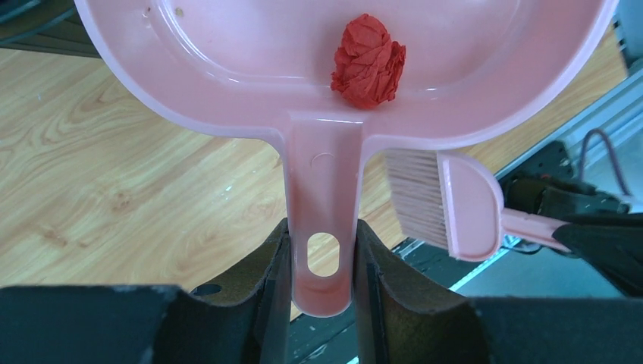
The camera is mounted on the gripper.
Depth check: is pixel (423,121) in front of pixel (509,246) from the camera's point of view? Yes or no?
Yes

